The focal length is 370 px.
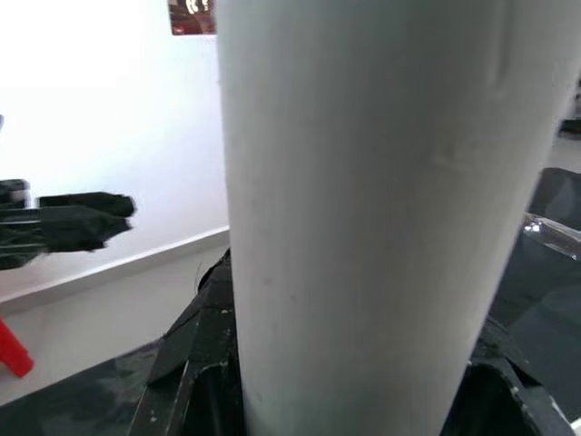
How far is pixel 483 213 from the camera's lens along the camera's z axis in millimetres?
48

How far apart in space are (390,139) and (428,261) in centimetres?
1.7

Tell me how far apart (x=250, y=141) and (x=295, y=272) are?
19 millimetres

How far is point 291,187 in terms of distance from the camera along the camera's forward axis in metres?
0.048

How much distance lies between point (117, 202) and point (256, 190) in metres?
0.275

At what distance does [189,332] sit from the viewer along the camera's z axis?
0.065 metres

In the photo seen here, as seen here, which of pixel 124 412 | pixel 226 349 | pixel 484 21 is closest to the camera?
pixel 484 21

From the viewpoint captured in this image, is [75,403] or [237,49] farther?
[75,403]

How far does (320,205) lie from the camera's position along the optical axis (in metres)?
0.048

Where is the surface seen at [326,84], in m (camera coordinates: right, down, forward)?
(0.004, -0.015, 0.043)

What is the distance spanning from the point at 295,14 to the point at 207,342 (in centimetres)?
5.1

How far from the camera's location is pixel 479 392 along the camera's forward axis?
0.061 meters

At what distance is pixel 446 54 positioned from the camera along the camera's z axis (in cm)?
4.2

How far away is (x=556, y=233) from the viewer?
42.9cm

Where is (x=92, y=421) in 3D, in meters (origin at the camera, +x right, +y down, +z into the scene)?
(-0.130, 0.134, 0.236)

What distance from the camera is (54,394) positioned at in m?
0.252

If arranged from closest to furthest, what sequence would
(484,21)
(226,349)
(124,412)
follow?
(484,21)
(226,349)
(124,412)

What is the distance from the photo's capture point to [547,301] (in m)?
0.333

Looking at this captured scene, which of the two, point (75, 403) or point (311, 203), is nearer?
point (311, 203)

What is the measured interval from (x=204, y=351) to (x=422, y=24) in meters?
0.056

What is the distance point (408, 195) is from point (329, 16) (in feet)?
0.075

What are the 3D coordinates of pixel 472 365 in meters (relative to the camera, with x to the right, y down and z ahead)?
(0.030, 0.025, 0.062)

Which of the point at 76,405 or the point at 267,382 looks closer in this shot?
the point at 267,382
